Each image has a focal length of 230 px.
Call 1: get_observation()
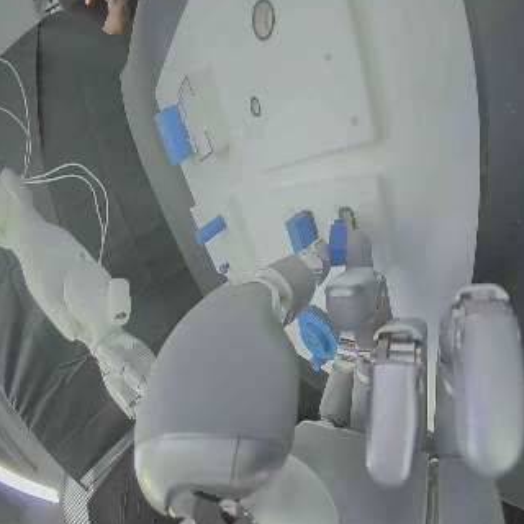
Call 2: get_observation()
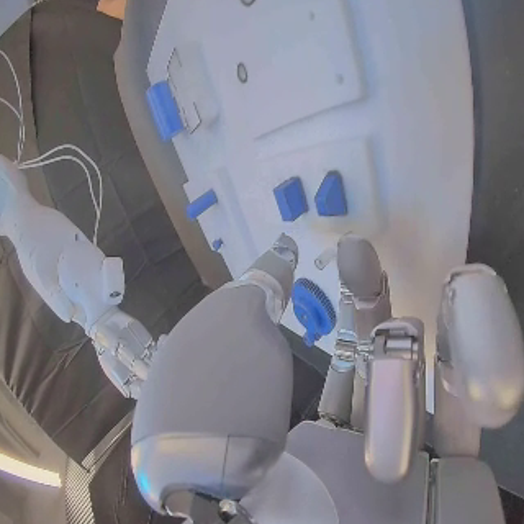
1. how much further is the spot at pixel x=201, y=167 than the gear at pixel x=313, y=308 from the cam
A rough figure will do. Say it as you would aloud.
Seventy-eight millimetres
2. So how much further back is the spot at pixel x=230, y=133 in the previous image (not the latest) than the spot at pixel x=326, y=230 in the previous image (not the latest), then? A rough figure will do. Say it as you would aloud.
Forty-nine millimetres
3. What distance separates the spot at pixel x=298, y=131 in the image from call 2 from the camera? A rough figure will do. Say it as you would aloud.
One hundred forty millimetres
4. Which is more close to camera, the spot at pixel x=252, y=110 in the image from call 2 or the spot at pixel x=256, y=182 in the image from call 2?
The spot at pixel x=252, y=110 in the image from call 2
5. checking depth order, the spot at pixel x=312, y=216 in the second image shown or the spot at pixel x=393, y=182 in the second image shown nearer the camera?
The spot at pixel x=393, y=182 in the second image shown
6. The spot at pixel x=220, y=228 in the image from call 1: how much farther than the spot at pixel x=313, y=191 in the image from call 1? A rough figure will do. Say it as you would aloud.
One hundred thirty-two millimetres
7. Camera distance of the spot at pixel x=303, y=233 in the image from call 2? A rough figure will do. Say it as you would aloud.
One hundred eighty-nine millimetres
